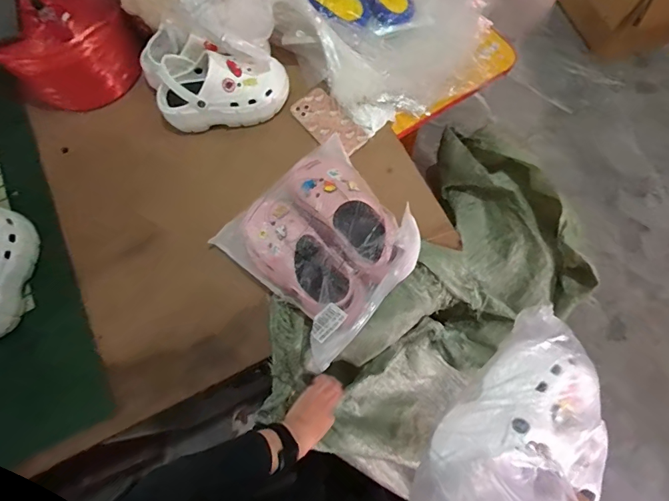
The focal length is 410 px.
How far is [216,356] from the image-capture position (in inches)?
27.53

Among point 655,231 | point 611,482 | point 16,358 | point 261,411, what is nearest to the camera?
point 261,411

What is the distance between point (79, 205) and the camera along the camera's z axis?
0.812 meters

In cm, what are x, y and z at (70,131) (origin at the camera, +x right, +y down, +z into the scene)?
(-53.8, -24.3, 84.5)

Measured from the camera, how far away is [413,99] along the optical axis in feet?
2.646

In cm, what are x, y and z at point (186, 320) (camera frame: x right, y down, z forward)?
(-25.6, 12.1, 71.7)

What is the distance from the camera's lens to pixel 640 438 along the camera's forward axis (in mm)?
1173

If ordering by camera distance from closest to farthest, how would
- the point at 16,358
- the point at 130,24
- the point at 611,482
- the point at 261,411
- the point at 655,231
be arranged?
the point at 261,411, the point at 16,358, the point at 130,24, the point at 611,482, the point at 655,231

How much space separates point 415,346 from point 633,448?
0.878 metres

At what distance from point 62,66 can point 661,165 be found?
1.711 meters

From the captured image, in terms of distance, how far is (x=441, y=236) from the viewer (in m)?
0.745

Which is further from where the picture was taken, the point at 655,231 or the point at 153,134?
the point at 655,231

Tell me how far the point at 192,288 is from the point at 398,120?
52.3 cm

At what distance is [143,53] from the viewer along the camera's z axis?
0.814 metres

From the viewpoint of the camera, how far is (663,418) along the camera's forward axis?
46.22 inches

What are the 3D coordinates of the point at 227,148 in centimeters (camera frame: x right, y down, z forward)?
(-20.4, -19.5, 79.3)

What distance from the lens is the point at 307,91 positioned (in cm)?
84.0

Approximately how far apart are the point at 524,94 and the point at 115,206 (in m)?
1.417

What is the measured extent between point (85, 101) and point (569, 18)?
5.733 ft

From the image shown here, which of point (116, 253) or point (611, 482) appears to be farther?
point (611, 482)

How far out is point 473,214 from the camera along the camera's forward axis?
91.9 cm

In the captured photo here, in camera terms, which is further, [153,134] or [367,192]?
[153,134]

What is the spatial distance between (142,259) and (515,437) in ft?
2.162
